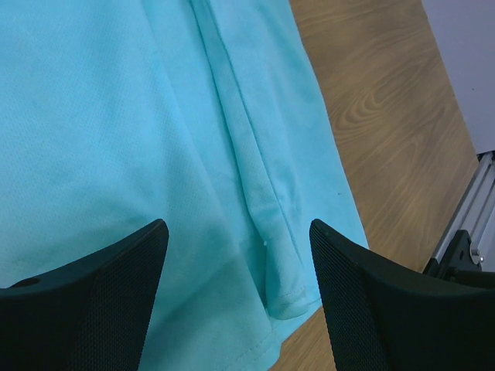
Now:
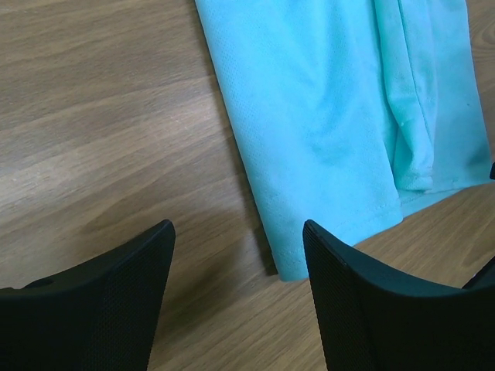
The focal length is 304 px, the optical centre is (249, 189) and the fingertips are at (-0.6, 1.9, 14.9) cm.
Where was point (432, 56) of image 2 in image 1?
[290, 160]
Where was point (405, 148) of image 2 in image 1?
[272, 271]
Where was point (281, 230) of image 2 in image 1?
out of view
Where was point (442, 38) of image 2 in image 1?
[302, 129]
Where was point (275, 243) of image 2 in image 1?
out of view
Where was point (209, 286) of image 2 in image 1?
out of view
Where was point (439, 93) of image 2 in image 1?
[306, 190]
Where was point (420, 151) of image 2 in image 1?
[287, 273]
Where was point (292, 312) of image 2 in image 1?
out of view
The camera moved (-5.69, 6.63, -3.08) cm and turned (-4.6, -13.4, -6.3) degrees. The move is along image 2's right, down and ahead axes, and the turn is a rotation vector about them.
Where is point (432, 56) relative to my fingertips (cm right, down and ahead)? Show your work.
Match in image 1: (290, 160)
Lens distortion: small
Without the rotation = (290, 160) rotated by (4.6, 13.4, 6.3) degrees = (372, 142)
Parallax in y = 142 - 56 = 86 px
Pixels from centre = 142 - 189 = -47 px
Depth = (focal length × move down - pixels from centre × move ahead) / parallax = (304 × 6.63 - (-47) × (-3.08)) / 86 = (2015.52 - 144.76) / 86 = 1870.76 / 86 = 21.8 cm
Right of the camera ≈ 13.3 cm
Down from the camera ≈ -9.7 cm
Offset = (right, down, depth) - fingertips = (13.3, -9.7, 21.8) - (-0.6, 1.9, 14.9) = (13.9, -11.6, 6.9) cm
Between the fingers? no
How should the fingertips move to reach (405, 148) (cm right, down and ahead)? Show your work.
Match in image 1: (272, 271)
Lens distortion: small
Without the rotation = (272, 271) rotated by (4.6, 13.4, 6.3) degrees = (337, 254)
Parallax in y = 254 - 148 = 106 px
Pixels from centre = 254 - 189 = 65 px
Depth = (focal length × move down - pixels from centre × move ahead) / parallax = (304 × 6.63 - 65 × (-3.08)) / 106 = (2015.52 - (-200.2)) / 106 = 2215.72 / 106 = 20.9 cm
Right of the camera = (x - centre x) × depth / focal length = (405 - 249) × 20.9 / 304 = 10.7 cm
Down from the camera = (y - centre y) × depth / focal length = (148 - 189) × 20.9 / 304 = -2.8 cm
Offset = (right, down, depth) - fingertips = (10.7, -2.8, 20.9) - (-0.6, 1.9, 14.9) = (11.3, -4.7, 6.0) cm
Between the fingers? no
